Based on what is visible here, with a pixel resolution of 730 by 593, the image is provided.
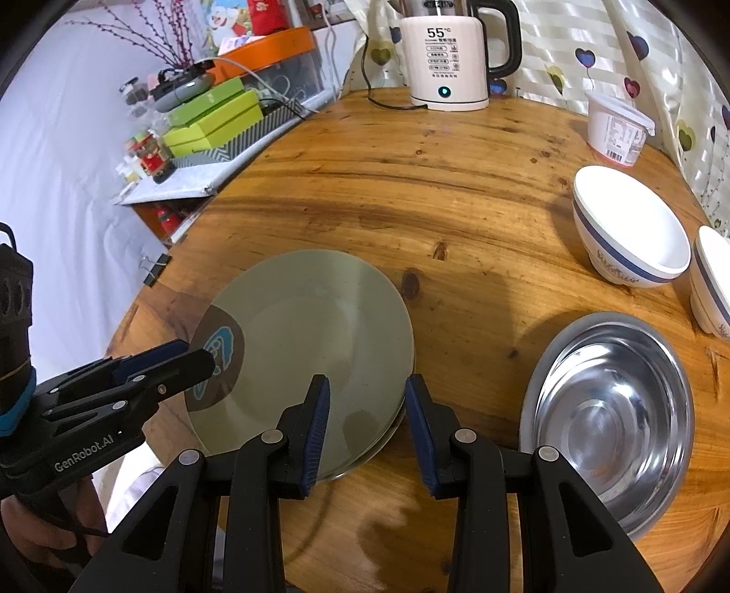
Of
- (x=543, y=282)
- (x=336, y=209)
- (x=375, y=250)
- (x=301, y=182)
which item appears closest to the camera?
(x=543, y=282)

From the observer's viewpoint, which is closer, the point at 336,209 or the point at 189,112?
the point at 336,209

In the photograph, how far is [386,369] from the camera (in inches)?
5.02

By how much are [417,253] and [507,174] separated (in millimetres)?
153

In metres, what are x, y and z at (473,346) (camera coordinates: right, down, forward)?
(0.068, 0.023, 0.164)

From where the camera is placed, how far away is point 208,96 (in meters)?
0.371

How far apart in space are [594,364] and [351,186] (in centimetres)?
27.3

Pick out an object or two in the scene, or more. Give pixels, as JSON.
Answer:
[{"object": "blue band", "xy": [624, 259]}, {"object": "steel bowl", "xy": [607, 410]}, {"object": "white tub", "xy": [616, 127]}]

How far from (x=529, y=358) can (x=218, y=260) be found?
29.4 centimetres

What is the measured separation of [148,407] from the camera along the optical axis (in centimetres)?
9.8

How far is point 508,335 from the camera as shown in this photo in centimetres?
16.2

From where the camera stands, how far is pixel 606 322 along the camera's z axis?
0.362 ft

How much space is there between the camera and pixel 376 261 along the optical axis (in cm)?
21.7

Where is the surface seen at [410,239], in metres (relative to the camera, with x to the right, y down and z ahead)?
(0.038, -0.057, 0.221)

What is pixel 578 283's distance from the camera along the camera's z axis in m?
0.167

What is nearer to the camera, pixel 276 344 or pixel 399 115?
pixel 276 344

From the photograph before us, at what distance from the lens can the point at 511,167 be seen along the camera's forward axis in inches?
9.94

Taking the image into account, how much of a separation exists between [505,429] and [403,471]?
62 mm
